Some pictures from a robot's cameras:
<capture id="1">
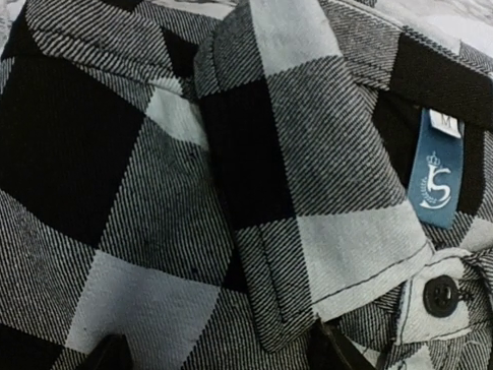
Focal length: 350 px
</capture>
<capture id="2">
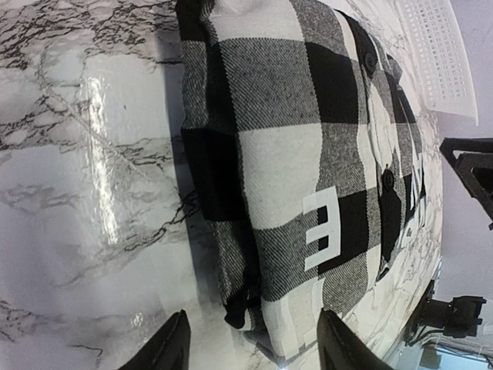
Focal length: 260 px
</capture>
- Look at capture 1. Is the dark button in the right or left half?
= right
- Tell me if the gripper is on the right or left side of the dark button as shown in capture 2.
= left
